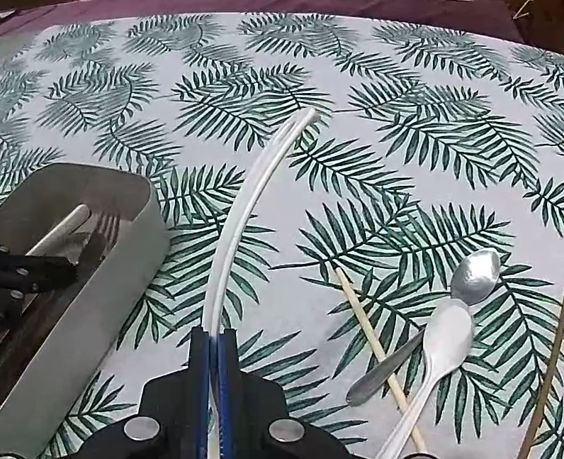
camera depth of the leaf-print cloth @ (x=357, y=98): 44.6 cm
camera depth of the small metal spoon @ (x=474, y=275): 26.0 cm
camera depth of the long white ladle @ (x=251, y=194): 13.3 cm
camera depth of the pale chopstick @ (x=363, y=317): 25.9 cm
camera depth of the white spoon @ (x=442, y=346): 22.6 cm
camera depth of the point at (x=151, y=165): 38.6 cm
